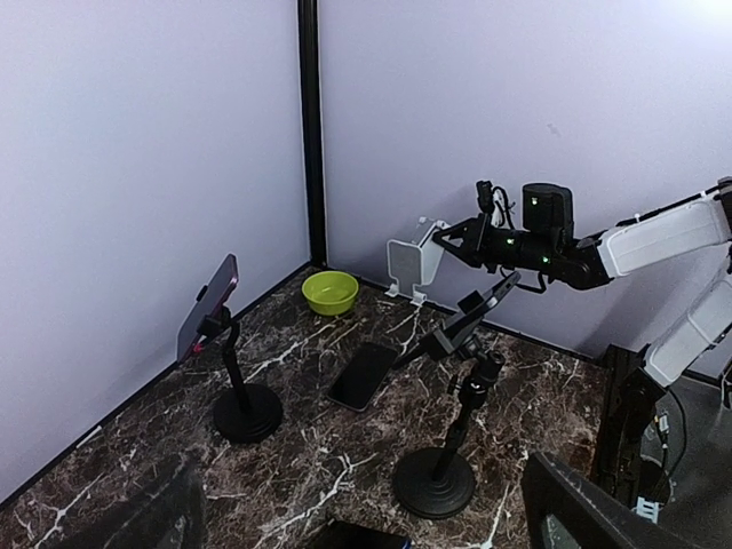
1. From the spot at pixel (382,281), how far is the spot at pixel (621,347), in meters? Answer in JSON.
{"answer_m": 0.576}
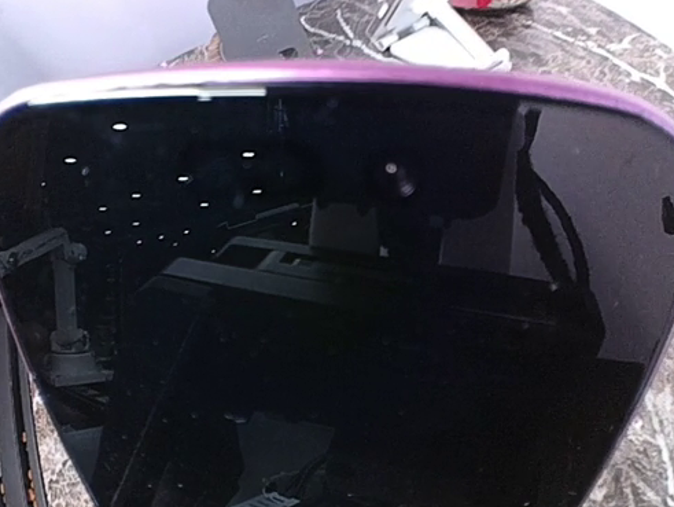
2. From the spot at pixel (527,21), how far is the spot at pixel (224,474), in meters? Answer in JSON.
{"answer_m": 0.542}
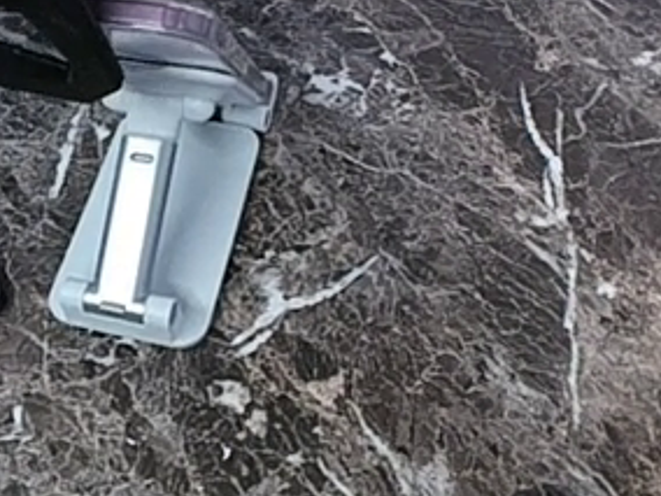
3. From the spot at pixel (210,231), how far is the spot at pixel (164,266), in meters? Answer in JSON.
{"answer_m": 0.025}
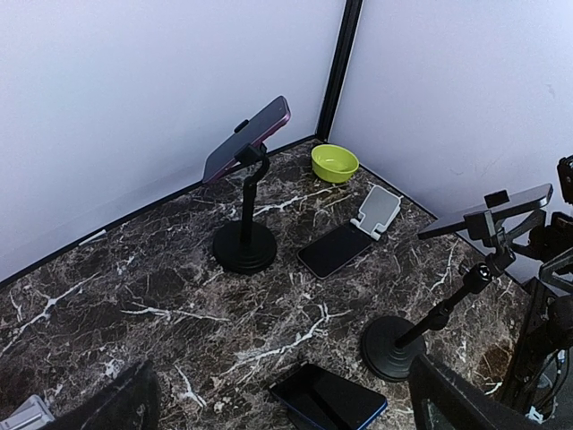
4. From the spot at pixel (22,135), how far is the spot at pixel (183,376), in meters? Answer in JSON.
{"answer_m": 0.418}
